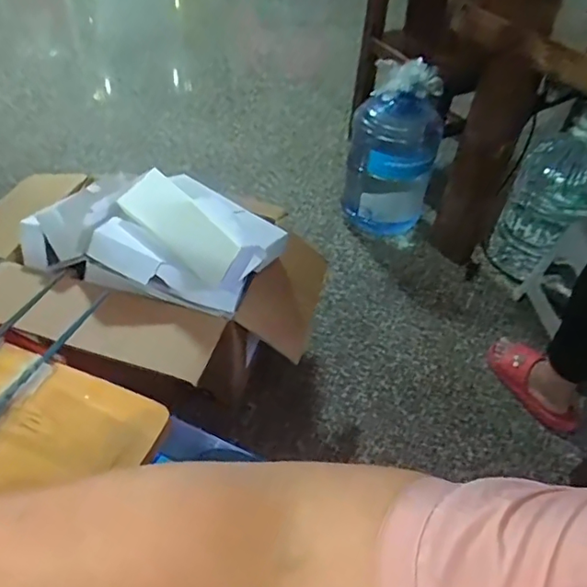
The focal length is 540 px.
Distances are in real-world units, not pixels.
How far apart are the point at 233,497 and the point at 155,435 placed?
109mm

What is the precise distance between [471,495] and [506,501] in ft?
0.059

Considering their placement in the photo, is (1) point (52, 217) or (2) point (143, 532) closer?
(2) point (143, 532)

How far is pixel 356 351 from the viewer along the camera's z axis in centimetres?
140.7

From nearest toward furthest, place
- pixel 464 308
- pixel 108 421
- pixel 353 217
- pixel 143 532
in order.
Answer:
pixel 143 532, pixel 108 421, pixel 464 308, pixel 353 217

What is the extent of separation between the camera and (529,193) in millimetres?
1463

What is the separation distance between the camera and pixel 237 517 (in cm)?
29.7

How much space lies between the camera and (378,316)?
1.509m

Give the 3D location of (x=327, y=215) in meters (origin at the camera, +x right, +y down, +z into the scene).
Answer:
(0.109, -0.253, 1.776)

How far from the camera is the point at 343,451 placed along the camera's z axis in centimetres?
123.8

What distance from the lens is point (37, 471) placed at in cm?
37.2

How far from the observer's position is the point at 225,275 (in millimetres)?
962

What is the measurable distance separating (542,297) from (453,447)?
0.586m

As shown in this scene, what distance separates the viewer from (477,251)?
173.8 cm

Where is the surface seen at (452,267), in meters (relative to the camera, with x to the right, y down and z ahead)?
(0.479, -0.079, 1.646)

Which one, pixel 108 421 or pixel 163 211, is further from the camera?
pixel 163 211

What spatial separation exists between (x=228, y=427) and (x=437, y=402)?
0.503m

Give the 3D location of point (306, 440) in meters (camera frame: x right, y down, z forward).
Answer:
(0.030, 0.331, 1.229)

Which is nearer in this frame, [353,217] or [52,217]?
[52,217]

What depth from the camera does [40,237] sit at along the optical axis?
1039mm

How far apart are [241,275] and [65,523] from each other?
724 mm

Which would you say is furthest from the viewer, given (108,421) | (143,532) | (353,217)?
(353,217)

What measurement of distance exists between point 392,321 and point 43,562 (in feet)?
4.206
